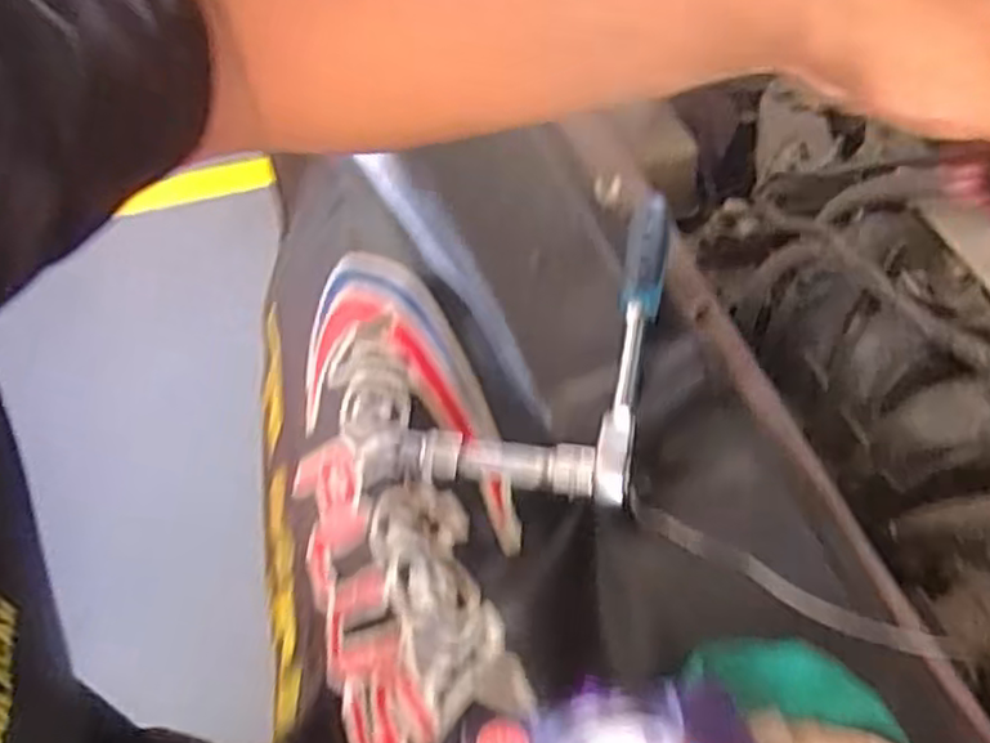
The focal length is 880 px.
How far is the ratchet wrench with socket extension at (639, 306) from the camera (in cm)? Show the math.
Endpoints: (629, 224), (629, 506)
Real span ≈ 14.2 cm
Apparent span = 506 - 224 = 282 px
Depth = focal length × real span / apparent span = 880 × 14.2 / 282 = 44.3 cm
